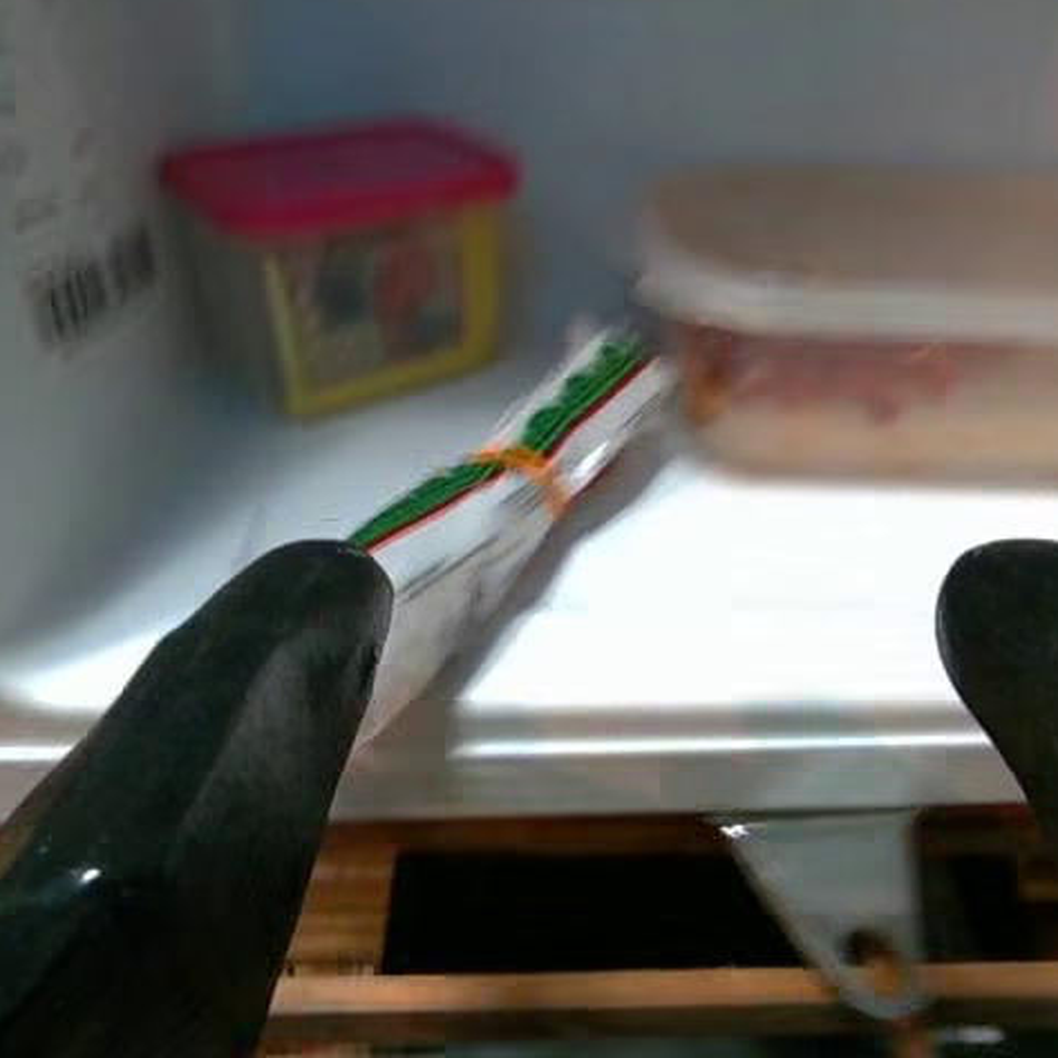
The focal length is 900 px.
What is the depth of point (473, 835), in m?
0.180
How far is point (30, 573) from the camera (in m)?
0.172
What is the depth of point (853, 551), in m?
0.223
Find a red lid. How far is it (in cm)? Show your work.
Location: (437, 175)
Edges: (184, 198), (509, 157)
Span in pixels = √((509 − 184)² + (198 − 157)²) = 328 px
Physical span ≈ 8.8 cm
Distance = focal length × physical span / span in pixels = 900 × 8.8 / 328 = 24.1 cm
